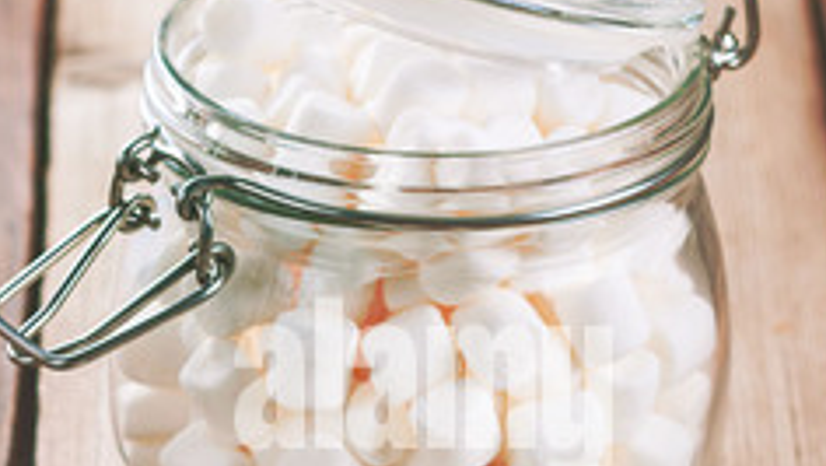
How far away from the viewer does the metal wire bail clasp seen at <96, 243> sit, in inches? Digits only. 21.8
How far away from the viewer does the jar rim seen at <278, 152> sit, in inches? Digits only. 21.3
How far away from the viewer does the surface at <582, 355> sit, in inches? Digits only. 21.7
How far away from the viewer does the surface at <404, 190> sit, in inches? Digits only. 21.1
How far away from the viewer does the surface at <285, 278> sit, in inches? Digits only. 21.7
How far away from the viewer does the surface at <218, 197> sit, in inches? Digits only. 21.8
